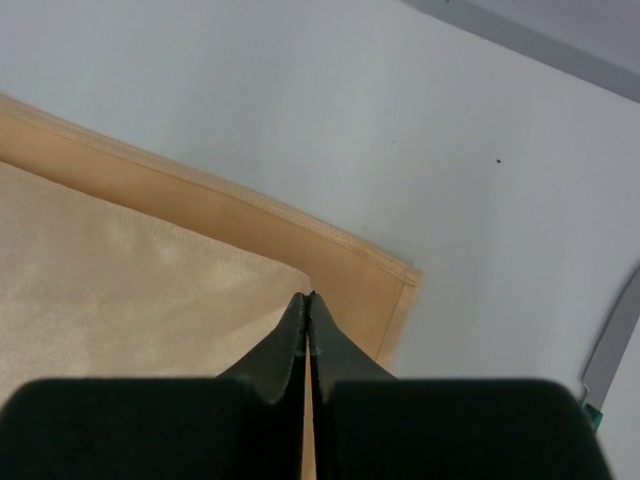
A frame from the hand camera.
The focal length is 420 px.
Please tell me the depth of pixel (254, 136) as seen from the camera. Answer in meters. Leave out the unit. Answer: 0.234
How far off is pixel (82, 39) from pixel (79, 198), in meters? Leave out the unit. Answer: 0.088
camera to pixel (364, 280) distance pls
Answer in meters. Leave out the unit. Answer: 0.235
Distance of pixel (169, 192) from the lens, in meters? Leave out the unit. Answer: 0.221
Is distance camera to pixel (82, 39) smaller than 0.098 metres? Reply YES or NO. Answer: NO
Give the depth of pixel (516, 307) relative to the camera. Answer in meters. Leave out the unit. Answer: 0.253
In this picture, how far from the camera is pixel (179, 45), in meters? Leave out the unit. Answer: 0.233
